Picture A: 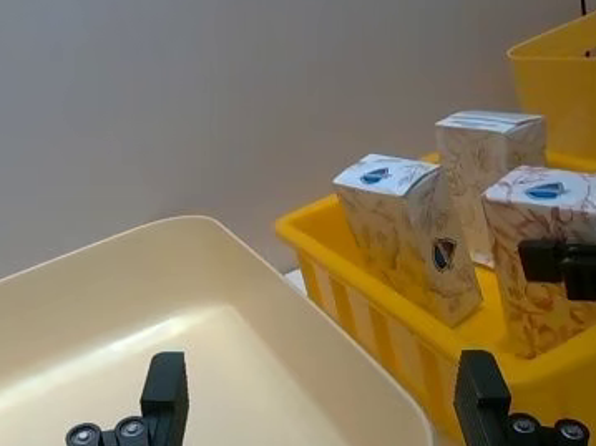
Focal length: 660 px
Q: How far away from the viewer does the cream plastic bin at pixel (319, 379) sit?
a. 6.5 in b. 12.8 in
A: b. 12.8 in
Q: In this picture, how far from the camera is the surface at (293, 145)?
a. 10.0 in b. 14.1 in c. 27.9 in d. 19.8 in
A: d. 19.8 in
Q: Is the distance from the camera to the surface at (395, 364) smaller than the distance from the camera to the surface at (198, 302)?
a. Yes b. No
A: a. Yes
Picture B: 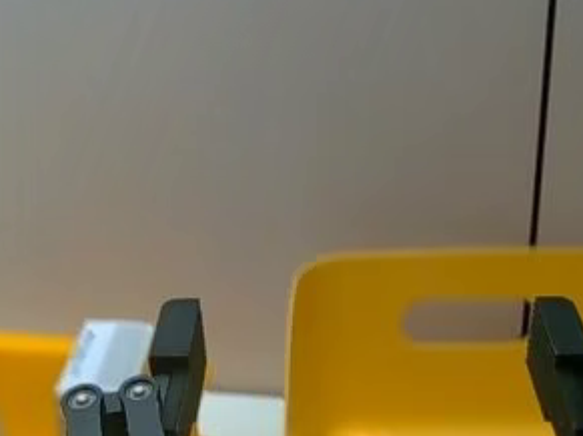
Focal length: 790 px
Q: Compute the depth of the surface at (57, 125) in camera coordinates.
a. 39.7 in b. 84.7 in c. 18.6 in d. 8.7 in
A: c. 18.6 in
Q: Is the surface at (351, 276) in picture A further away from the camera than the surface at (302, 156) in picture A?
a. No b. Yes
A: a. No
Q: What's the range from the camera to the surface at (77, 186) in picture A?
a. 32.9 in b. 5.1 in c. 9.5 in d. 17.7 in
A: d. 17.7 in
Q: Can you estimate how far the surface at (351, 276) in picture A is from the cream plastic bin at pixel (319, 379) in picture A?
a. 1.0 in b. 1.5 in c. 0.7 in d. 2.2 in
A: d. 2.2 in
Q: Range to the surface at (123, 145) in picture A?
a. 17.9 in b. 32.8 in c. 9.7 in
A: a. 17.9 in
